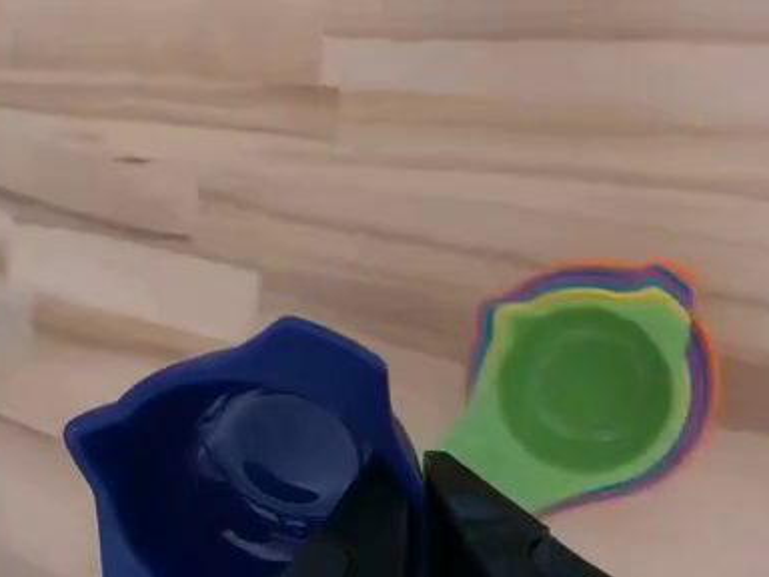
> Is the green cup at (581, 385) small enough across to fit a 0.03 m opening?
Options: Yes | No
No
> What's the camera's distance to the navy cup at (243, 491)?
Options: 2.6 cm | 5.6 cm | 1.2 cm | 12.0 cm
12.0 cm
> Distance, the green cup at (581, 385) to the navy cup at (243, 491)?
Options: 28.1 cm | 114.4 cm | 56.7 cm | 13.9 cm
13.9 cm
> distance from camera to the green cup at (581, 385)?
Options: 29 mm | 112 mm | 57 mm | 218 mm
218 mm
